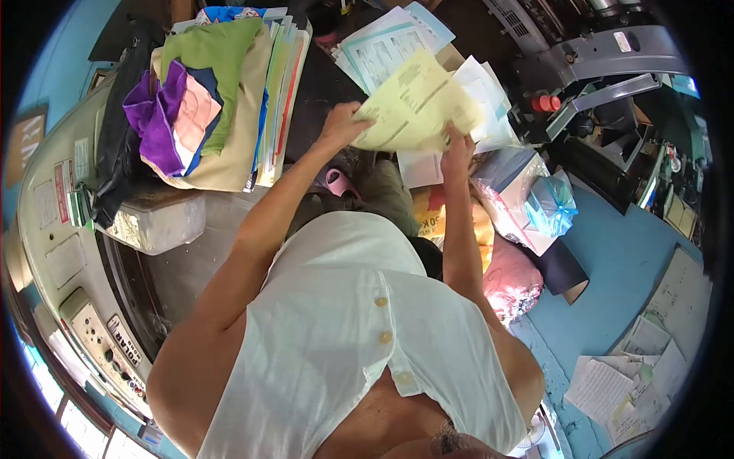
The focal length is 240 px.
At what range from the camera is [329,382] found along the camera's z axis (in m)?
0.145

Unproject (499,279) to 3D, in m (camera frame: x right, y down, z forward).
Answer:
(0.647, 0.265, 0.920)

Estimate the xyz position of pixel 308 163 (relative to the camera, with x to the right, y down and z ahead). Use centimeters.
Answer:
(-8.6, -10.1, 38.5)

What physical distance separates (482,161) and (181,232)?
0.990 metres

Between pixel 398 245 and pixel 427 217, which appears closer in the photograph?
pixel 398 245

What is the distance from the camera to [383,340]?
0.603 feet

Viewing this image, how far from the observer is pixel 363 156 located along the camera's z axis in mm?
1324

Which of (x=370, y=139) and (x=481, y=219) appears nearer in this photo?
(x=370, y=139)

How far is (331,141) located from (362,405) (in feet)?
1.254

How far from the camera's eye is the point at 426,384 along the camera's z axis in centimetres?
15.0

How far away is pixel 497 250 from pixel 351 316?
3.678ft

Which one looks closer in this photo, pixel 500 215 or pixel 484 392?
pixel 484 392

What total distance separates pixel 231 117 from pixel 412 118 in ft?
1.195

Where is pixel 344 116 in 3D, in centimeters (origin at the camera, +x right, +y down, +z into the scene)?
(-2.7, -19.6, 40.5)

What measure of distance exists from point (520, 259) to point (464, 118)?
830 mm

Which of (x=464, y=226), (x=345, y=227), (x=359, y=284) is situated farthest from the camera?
(x=464, y=226)

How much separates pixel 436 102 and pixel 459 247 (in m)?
0.317

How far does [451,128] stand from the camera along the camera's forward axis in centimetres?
47.8

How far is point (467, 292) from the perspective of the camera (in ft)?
1.315

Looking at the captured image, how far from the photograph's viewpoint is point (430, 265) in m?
0.475

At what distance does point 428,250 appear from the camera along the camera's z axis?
1.562 ft

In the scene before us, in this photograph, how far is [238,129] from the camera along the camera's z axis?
0.283 metres

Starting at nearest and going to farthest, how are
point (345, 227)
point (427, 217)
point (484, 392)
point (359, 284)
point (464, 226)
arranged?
point (484, 392), point (359, 284), point (345, 227), point (464, 226), point (427, 217)
